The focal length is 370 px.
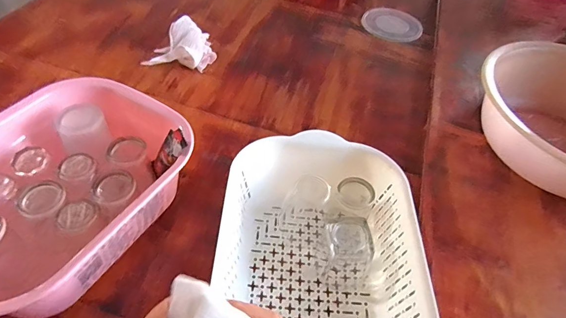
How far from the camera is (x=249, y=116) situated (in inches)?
26.52

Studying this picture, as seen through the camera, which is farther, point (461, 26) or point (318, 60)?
point (461, 26)

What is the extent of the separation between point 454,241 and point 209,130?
16.36 inches

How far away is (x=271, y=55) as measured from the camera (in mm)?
797

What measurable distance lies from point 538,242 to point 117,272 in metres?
0.57

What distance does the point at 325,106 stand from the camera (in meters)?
0.70

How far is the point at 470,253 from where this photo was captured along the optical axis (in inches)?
19.74

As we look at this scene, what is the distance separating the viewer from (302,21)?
89.2 cm

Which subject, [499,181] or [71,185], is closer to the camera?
[71,185]

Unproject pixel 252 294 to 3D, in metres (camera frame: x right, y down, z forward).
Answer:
(-0.038, 0.167, 0.460)

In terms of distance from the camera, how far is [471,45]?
2.813 ft

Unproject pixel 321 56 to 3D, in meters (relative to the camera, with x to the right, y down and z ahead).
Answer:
(0.083, -0.222, 0.806)

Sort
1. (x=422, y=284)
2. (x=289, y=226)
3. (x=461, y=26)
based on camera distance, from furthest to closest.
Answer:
(x=461, y=26) > (x=289, y=226) > (x=422, y=284)

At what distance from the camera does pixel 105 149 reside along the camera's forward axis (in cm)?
48.6

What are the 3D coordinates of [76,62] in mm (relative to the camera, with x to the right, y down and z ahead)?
(-401, -188, 726)

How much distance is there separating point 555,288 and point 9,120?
729 millimetres

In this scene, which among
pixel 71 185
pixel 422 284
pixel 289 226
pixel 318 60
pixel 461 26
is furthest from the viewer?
pixel 461 26

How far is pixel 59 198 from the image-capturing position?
433 mm

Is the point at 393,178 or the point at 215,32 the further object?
the point at 215,32

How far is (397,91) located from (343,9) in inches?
12.72

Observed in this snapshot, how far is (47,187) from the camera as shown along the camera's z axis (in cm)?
44.4

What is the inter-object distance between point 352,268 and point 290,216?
0.11 m

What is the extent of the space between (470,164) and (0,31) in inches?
36.79
